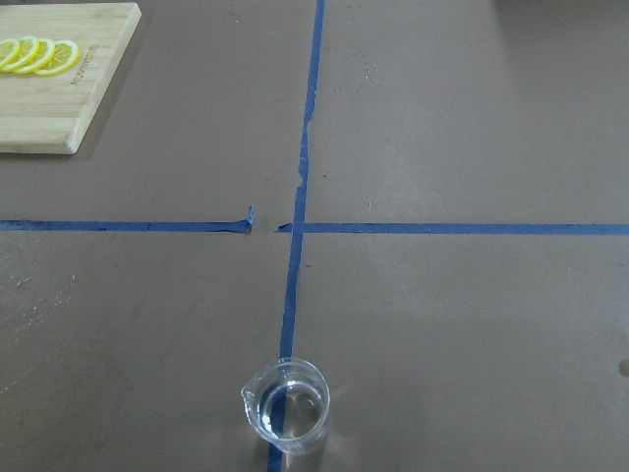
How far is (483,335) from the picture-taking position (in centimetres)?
33.9

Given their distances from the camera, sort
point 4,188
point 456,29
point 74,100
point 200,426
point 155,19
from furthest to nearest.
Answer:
point 155,19
point 456,29
point 74,100
point 4,188
point 200,426

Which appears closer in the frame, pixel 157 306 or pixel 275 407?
pixel 275 407

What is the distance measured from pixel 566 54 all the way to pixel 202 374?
48.8cm

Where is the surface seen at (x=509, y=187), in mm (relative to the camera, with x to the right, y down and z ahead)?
(173, -42, 406)

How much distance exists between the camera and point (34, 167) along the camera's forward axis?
461 millimetres

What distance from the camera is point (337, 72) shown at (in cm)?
50.2

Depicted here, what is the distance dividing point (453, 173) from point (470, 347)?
16.3 cm

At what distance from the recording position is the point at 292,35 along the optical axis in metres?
0.541

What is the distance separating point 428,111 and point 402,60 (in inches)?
3.26

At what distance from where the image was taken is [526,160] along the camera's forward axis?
0.421m

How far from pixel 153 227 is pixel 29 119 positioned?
0.200m

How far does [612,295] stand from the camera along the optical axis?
1.142ft

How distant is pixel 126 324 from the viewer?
364mm

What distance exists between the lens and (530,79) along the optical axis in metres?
0.475

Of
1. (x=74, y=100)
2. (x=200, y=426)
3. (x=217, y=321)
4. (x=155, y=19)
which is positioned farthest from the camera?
(x=155, y=19)

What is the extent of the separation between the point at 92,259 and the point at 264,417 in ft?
0.690

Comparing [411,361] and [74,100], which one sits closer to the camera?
[411,361]

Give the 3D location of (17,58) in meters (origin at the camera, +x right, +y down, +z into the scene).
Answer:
(-0.339, -0.200, 0.513)

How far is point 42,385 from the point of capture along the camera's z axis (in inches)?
13.53

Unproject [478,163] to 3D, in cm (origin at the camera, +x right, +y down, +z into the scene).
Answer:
(15.1, -6.6, 42.3)

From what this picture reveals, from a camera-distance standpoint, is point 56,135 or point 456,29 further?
point 456,29

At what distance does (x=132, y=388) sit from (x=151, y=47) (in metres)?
0.406
